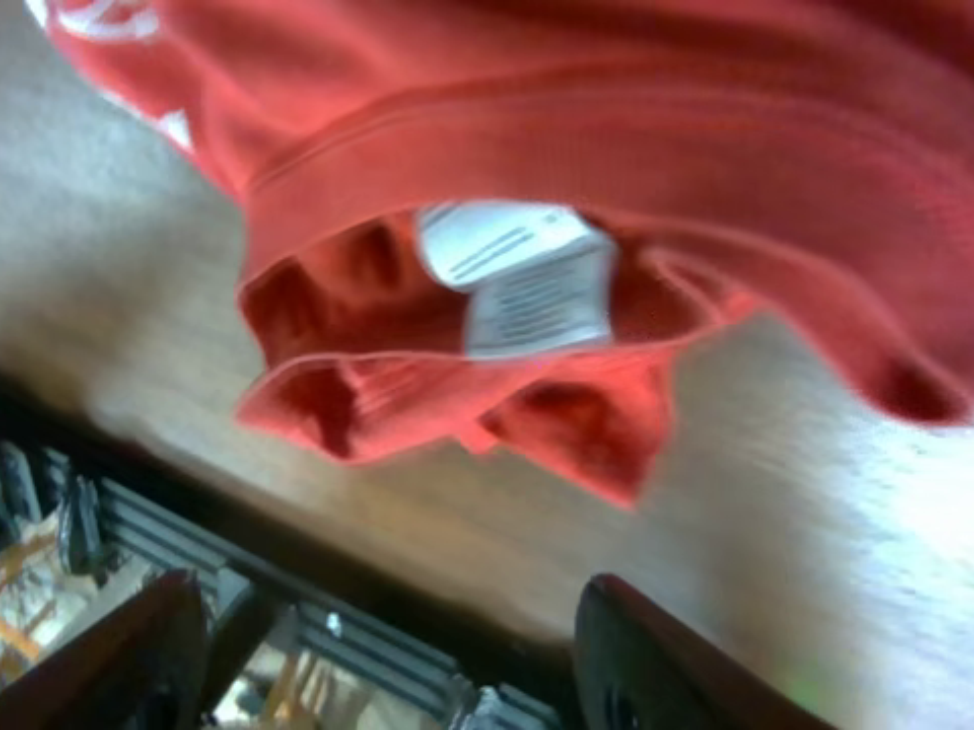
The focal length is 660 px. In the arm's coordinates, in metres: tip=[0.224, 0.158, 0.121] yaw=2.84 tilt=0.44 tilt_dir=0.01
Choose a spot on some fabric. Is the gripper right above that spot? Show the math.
Fabric: at (794, 140)
Where the gripper would land: (519, 368)
Offset right in the image ~ 0.041 m
Offset up in the image ~ 0.050 m
Image right, in the arm's axes = (cos(yaw), sin(yaw)) = (cos(2.84), sin(2.84)) = (-0.955, 0.297)
Image up, in the arm's axes = (-sin(yaw), cos(yaw)) = (-0.297, -0.955)
Move = offset right * image right + offset up * image up = 0.041 * (-0.955, 0.297) + 0.050 * (-0.297, -0.955) = (-0.054, -0.036) m
Goal = tip + move = (0.224, 0.158) + (-0.054, -0.036) = (0.170, 0.122) m
Distance to move = sqrt((-0.054)**2 + (-0.036)**2) = 0.065 m
Lined up (within 0.02 m)? 0.065 >= 0.02, so no
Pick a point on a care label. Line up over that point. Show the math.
Care label: at (483, 236)
Where the gripper would land: (519, 368)
Offset right in the image ~ -0.013 m
Offset up in the image ~ 0.026 m
Image right, in the arm's axes = (cos(yaw), sin(yaw)) = (cos(2.84), sin(2.84)) = (-0.955, 0.297)
Image up, in the arm's axes = (-sin(yaw), cos(yaw)) = (-0.297, -0.955)
Move = offset right * image right + offset up * image up = -0.013 * (-0.955, 0.297) + 0.026 * (-0.297, -0.955) = (0.005, -0.029) m
Goal = tip + move = (0.224, 0.158) + (0.005, -0.029) = (0.229, 0.129) m
Distance to move = sqrt(0.005**2 + (-0.029)**2) = 0.029 m
Already lined up (within 0.02 m)? 0.029 >= 0.02, so no
